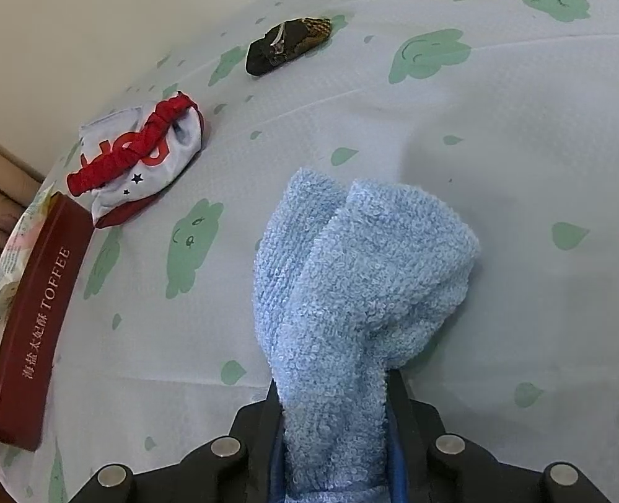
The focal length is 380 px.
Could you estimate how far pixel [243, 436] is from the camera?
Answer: Roughly 79 millimetres.
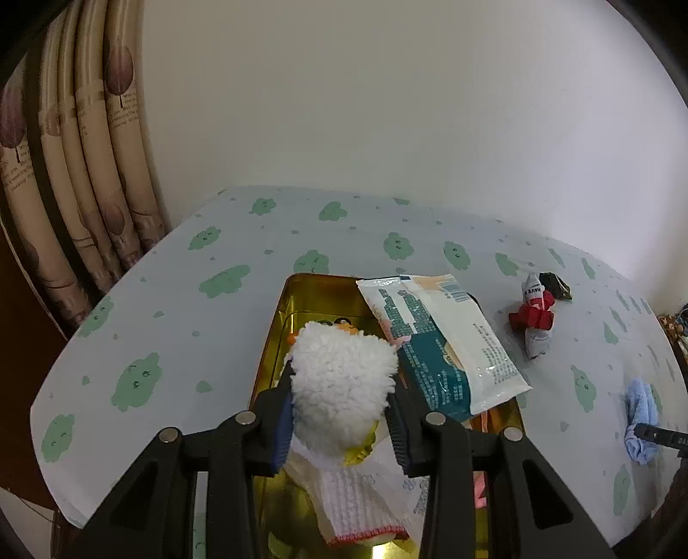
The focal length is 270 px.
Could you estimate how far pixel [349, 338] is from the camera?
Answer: Roughly 118 millimetres.
